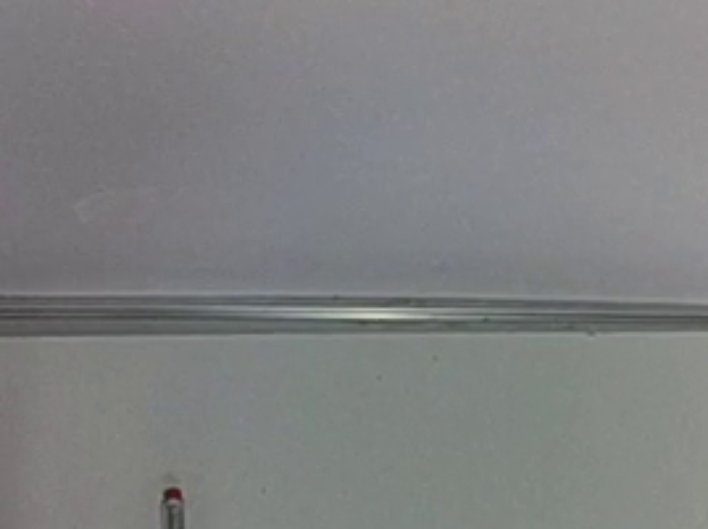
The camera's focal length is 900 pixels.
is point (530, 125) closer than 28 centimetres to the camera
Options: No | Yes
No
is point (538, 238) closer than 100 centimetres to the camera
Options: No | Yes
Yes
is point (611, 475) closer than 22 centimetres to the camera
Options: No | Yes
No
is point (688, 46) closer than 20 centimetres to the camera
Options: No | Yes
No
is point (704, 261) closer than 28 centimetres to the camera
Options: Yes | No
No
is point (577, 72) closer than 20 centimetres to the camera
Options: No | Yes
No
